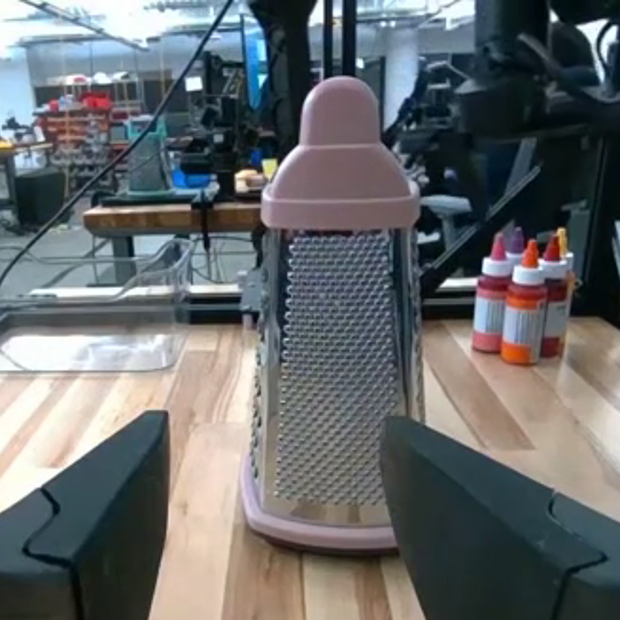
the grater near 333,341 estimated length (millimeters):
254
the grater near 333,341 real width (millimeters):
84
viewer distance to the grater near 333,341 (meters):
0.32
